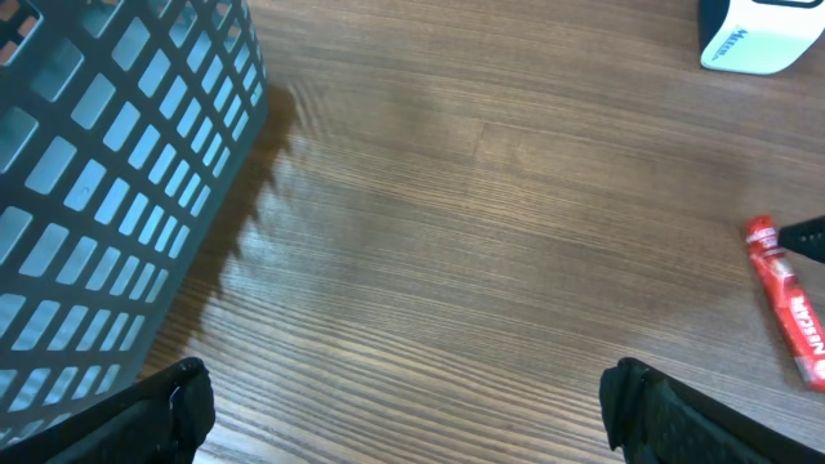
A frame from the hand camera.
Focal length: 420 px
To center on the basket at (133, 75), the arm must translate left.
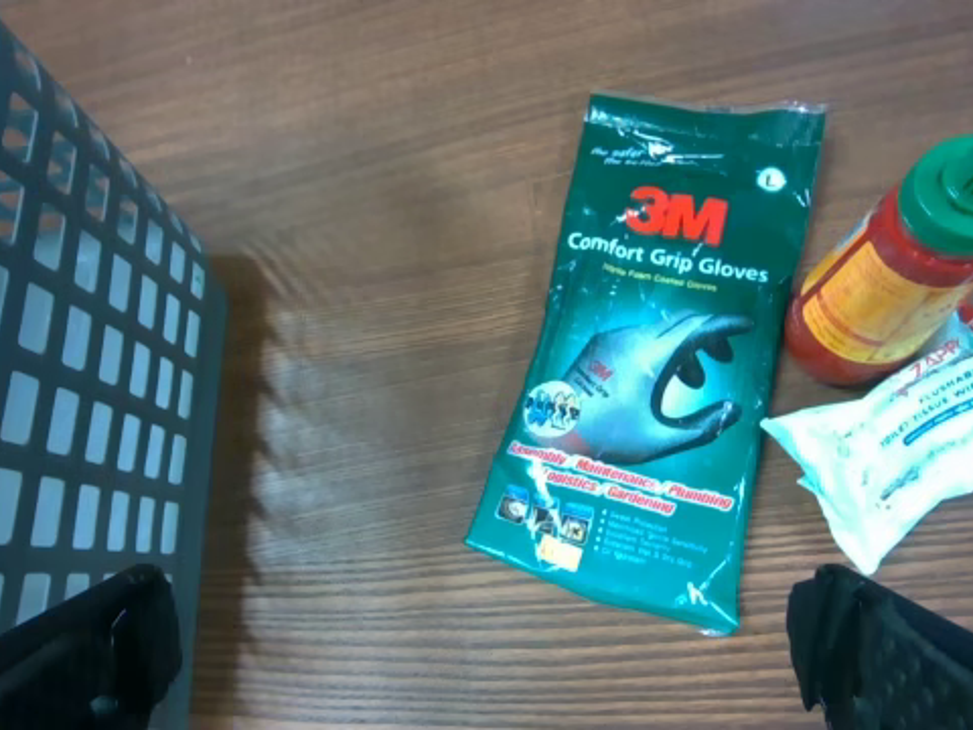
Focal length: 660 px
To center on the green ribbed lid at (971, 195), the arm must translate right.
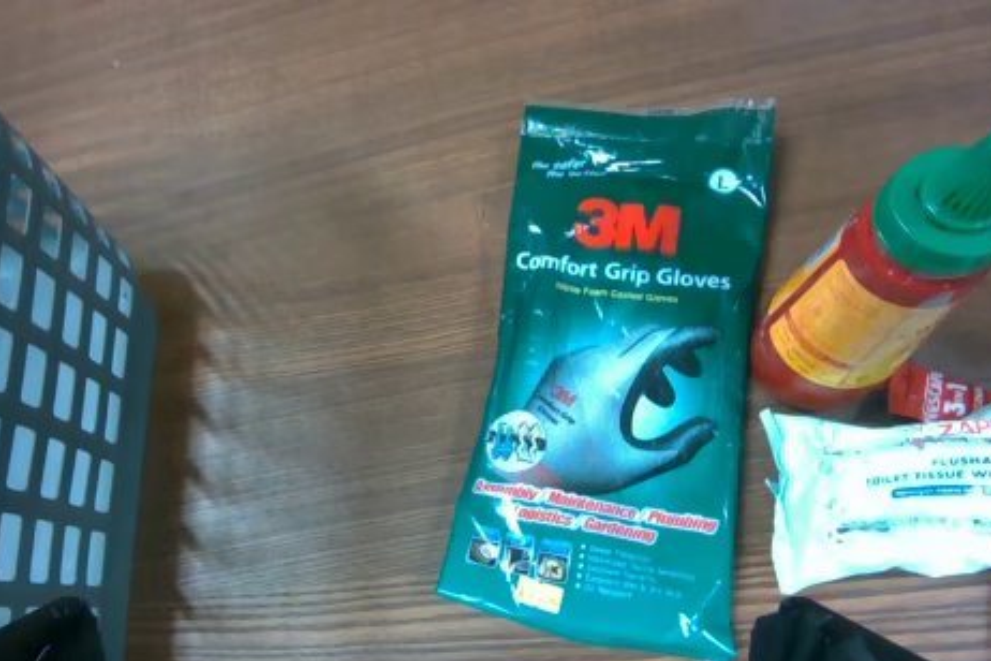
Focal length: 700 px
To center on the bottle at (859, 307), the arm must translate right.
